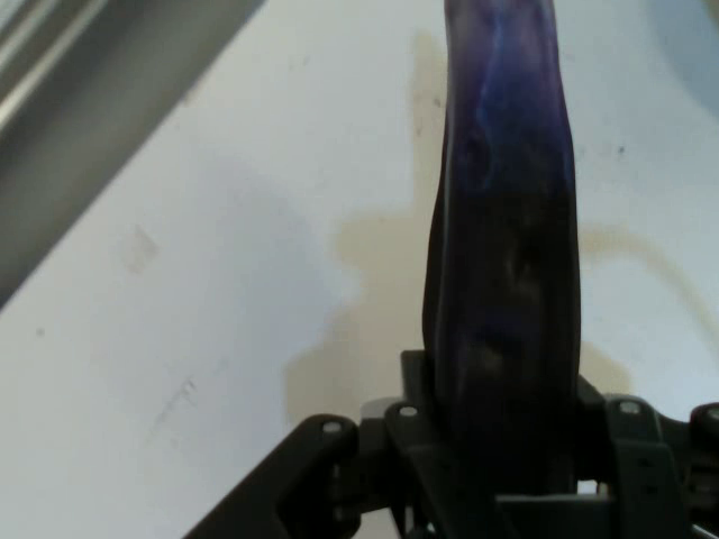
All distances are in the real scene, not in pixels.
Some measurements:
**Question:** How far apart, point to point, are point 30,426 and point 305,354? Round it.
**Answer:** ~15 cm.

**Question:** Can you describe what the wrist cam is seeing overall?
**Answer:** A black gripper is at the bottom of the frame, with a long, dark, glossy purple-black object running up from it. Behind that is a white surface with tan stains and a few scuff marks. A grey metallic-looking strip cuts across the upper left corner.

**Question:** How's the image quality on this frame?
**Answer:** A bit soft and blurry

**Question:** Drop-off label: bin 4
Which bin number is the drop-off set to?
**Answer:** The drop-off is set to bin 4.

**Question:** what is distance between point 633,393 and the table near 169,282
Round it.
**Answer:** ~22 cm.

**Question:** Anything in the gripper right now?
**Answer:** A long, glossy, dark purple object

